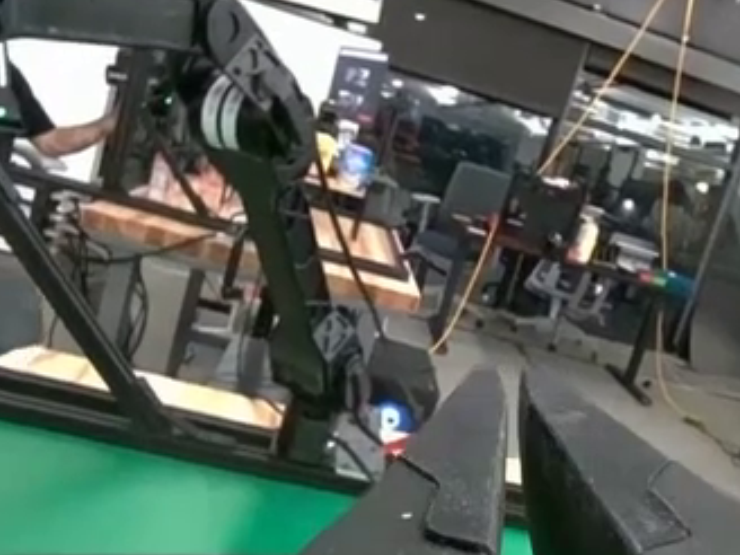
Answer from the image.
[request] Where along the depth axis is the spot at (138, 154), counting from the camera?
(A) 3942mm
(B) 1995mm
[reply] B
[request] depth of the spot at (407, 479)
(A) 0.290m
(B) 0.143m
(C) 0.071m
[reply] C
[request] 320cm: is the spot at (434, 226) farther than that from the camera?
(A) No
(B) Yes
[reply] B
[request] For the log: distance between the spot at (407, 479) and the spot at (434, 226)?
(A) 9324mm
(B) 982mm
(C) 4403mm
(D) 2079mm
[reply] C
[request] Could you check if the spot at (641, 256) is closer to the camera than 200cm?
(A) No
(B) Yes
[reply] A
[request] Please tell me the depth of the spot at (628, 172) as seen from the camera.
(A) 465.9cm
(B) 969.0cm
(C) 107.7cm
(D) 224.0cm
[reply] A
